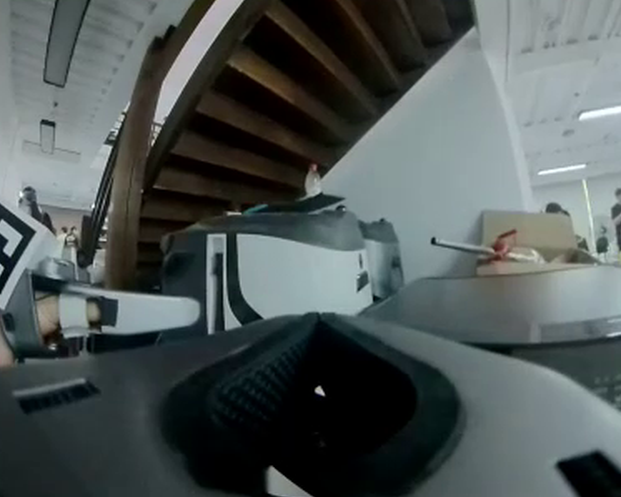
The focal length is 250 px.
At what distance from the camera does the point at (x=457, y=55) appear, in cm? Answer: approximately 133.6 cm
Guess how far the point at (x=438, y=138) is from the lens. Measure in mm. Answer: approximately 1507 mm
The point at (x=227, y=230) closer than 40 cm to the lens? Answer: nope
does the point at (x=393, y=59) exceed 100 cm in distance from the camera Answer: yep
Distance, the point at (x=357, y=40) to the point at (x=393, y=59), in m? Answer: approximately 0.482 m
